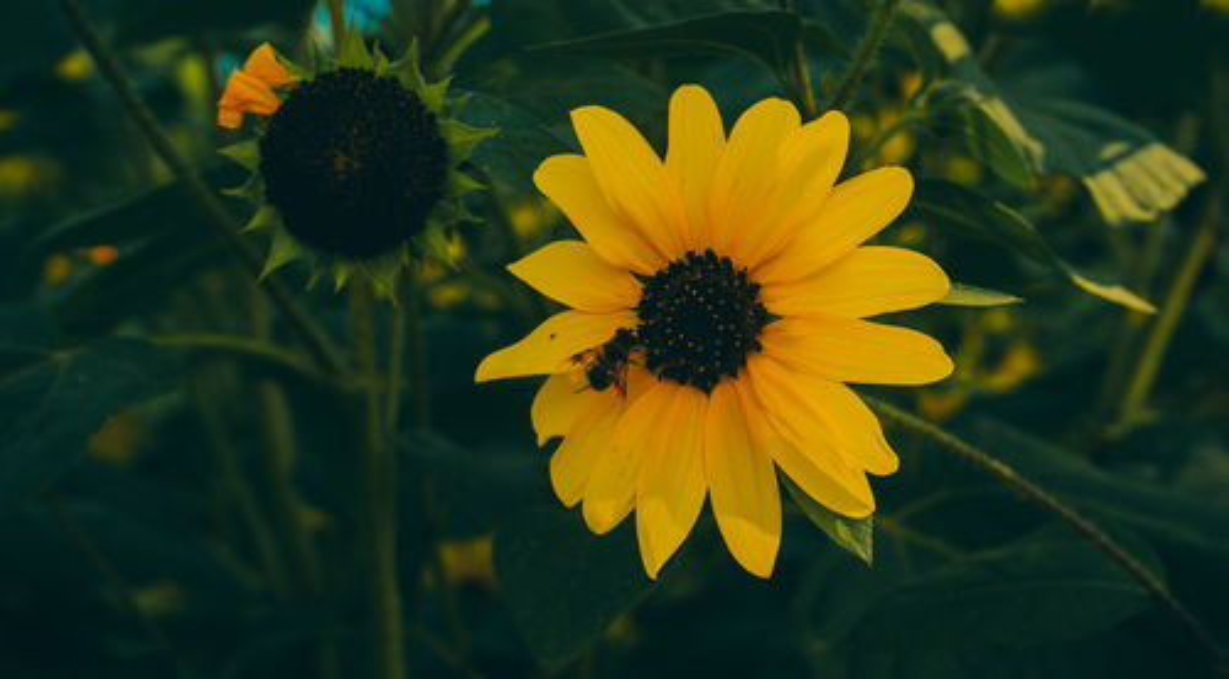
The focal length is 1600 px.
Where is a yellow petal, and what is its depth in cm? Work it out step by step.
Position in the image: (741, 485)
Endpoints: (718, 385), (763, 576)
Span in pixels = √((763 - 718)² + (576 - 385)²) = 196 px
True span ≈ 3.2 cm
Depth = focal length · true span / span in pixels = 1600 · 3.2 / 196 = 26.1 cm
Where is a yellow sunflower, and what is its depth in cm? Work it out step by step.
Position in the image: (716, 323)
Endpoints: (652, 574), (760, 102)
Span in pixels = √((760 - 652)² + (574 - 102)²) = 484 px
True span ≈ 7.9 cm
Depth = focal length · true span / span in pixels = 1600 · 7.9 / 484 = 26.1 cm
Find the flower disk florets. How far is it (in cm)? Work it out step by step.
Position in the image: (352, 163)
Endpoints: (313, 79), (396, 247)
Span in pixels = √((396 - 313)² + (247 - 79)²) = 187 px
True span ≈ 3.0 cm
Depth = focal length · true span / span in pixels = 1600 · 3.0 / 187 = 25.7 cm
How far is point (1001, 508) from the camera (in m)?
0.35
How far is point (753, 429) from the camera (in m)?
0.27
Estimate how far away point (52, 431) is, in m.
0.29
